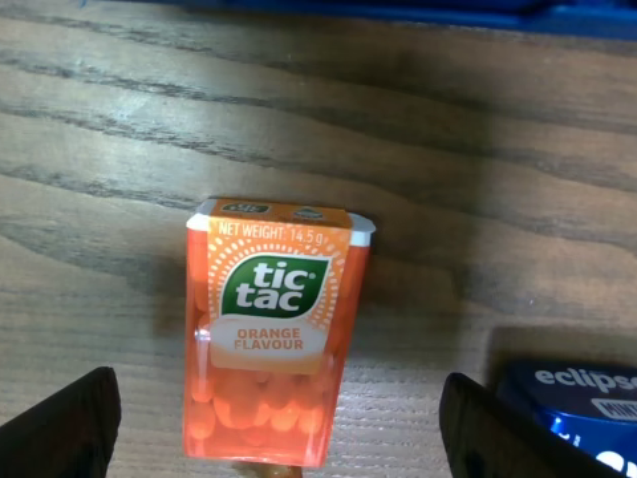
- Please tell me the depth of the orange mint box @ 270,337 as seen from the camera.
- 9.4cm.
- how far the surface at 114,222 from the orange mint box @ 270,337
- 4.6cm.
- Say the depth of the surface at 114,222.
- 9.8cm.
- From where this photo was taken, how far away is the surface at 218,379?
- 9.7cm.
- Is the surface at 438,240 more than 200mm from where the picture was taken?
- Nope.
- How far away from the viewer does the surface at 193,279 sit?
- 8.9cm.
